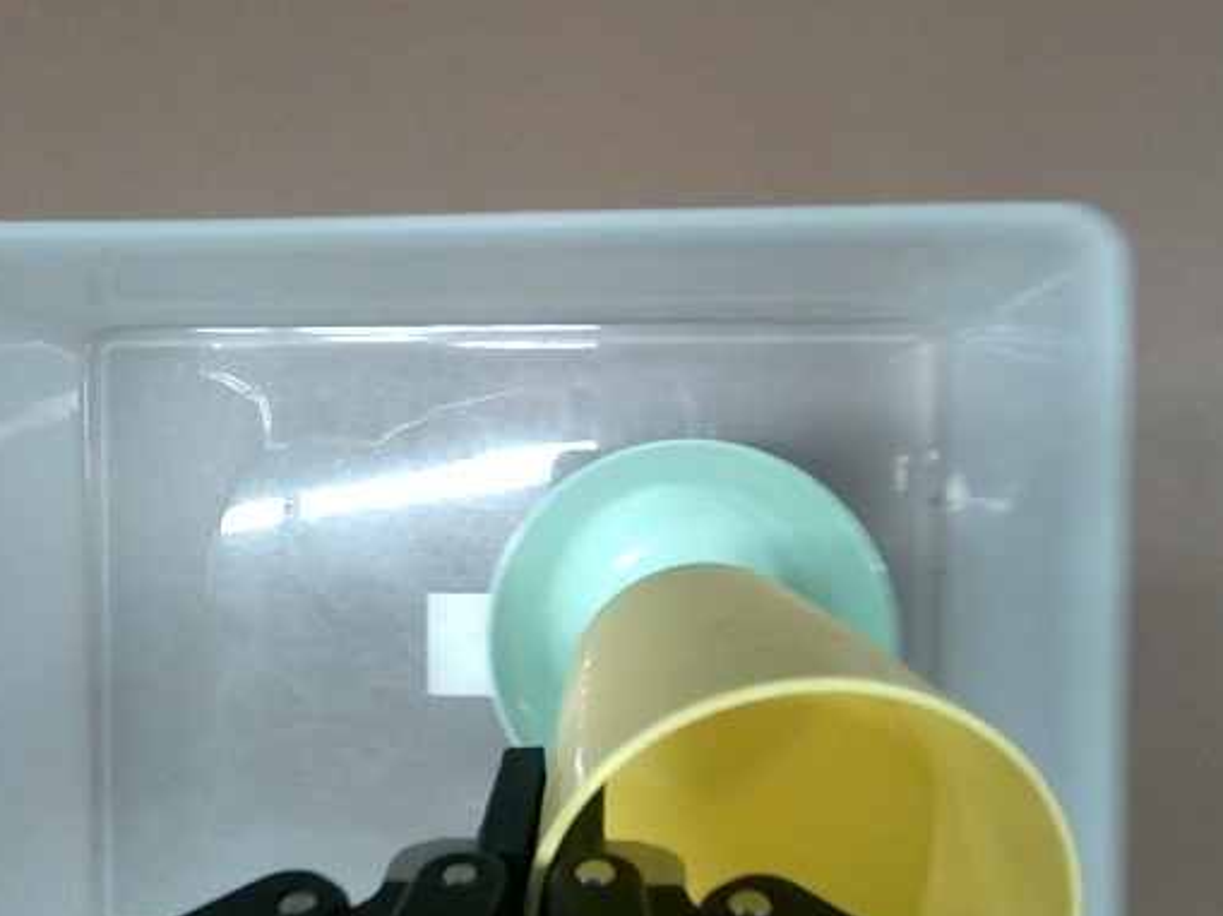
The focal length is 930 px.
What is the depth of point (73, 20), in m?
0.32
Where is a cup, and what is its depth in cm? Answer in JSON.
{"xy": [753, 736], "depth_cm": 21.5}
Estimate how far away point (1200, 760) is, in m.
0.31
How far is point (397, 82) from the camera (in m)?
0.32
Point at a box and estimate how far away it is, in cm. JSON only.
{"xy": [150, 669], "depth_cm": 32.4}
